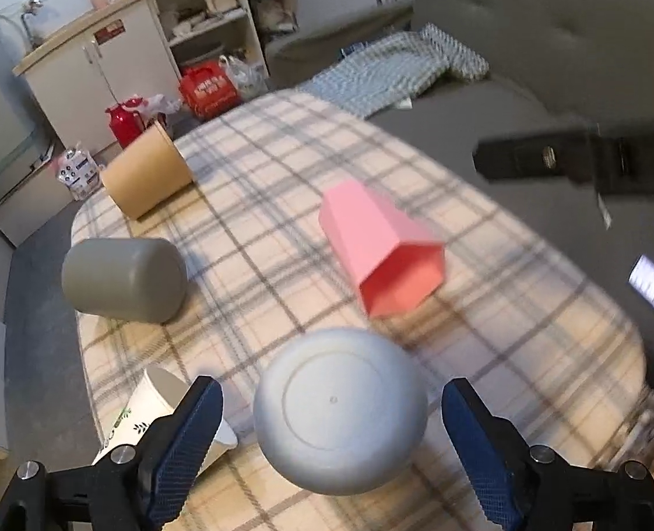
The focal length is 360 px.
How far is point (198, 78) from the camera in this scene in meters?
1.541

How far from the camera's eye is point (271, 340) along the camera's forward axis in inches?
10.10

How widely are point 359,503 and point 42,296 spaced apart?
150.7cm

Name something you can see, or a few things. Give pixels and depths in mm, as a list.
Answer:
- pale grey-white rounded plastic cup (340, 410): 120 mm

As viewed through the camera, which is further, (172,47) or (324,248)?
(172,47)

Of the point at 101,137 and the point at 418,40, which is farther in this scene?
the point at 101,137

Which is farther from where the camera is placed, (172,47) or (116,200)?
(172,47)

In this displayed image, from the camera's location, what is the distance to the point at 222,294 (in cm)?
29.0

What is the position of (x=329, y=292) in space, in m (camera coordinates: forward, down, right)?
(0.274, 0.021, 0.002)

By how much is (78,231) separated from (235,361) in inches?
13.02

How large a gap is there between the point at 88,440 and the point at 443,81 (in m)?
1.402

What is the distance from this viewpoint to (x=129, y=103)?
1.292 metres

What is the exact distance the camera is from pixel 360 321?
0.254m

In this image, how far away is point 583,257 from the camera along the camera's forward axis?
475mm

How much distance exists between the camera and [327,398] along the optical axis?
12.3 centimetres

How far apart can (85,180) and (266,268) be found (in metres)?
1.693

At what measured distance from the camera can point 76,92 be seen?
50.89 inches

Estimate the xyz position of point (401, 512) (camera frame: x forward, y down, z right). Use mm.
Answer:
(170, 143, 44)
